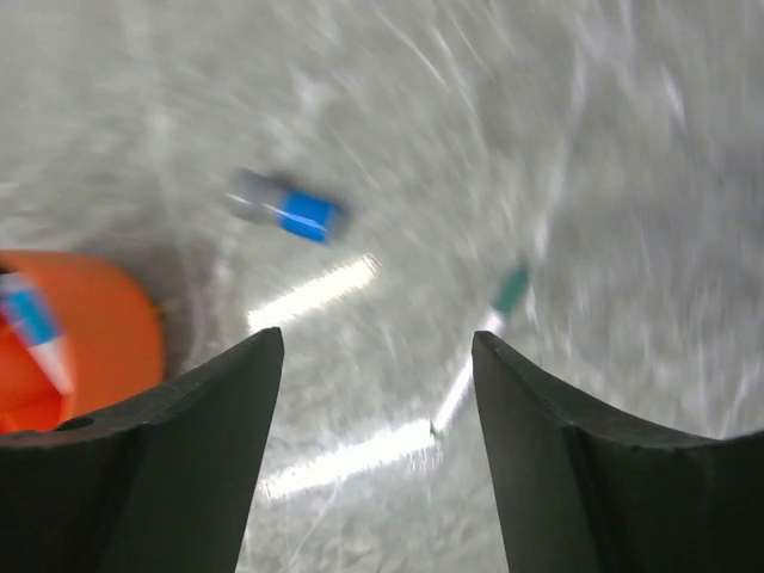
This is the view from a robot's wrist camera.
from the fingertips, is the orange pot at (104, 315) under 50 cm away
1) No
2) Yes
2)
